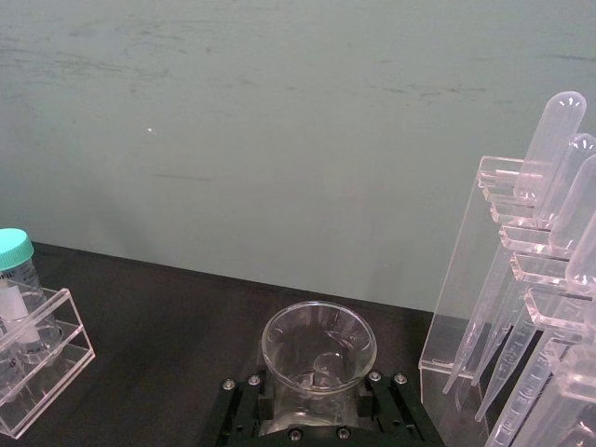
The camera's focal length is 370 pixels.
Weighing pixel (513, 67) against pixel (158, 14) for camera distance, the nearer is pixel (513, 67).
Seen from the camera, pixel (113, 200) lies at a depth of seventy-five centimetres.
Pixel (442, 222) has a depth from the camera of sixty centimetres.
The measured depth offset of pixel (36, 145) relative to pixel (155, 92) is twelve centimetres.
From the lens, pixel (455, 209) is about fifty-eight centimetres away.
